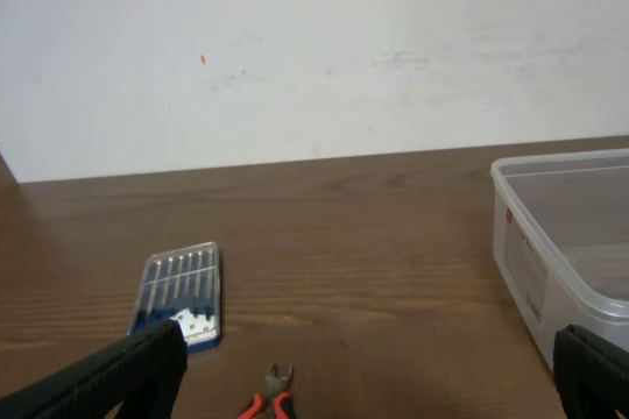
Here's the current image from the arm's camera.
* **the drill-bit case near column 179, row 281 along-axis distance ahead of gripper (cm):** 22.5
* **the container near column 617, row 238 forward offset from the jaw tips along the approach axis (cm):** 25.9
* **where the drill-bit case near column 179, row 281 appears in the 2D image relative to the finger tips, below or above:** above
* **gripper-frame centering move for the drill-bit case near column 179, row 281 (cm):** 18.5 left and 15.0 down
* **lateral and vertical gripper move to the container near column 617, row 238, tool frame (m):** 0.250 right and 0.121 down
